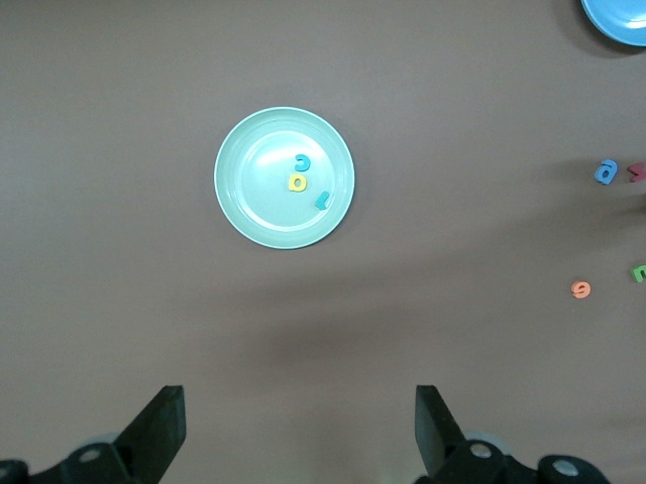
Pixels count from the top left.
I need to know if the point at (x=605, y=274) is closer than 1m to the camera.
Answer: yes
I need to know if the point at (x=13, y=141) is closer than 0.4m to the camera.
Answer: no
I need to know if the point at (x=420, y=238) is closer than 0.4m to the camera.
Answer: no
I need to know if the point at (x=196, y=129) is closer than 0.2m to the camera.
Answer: no
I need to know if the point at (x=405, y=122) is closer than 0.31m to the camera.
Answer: no
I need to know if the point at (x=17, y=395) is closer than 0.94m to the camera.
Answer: yes
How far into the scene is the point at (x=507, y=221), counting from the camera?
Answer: It's roughly 0.584m from the lens.
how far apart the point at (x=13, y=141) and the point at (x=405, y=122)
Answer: That's roughly 0.567m.
